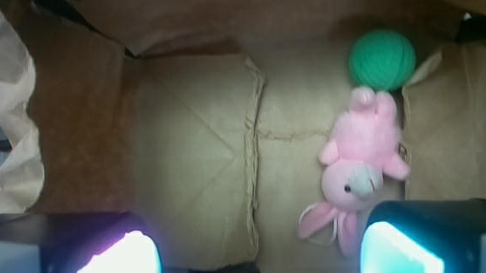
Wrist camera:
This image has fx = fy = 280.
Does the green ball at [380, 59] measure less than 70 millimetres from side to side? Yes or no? yes
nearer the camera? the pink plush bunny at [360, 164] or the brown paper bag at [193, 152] the pink plush bunny
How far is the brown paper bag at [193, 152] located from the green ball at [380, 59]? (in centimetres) around 13.6 centimetres
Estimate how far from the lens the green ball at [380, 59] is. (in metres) around 0.165 metres
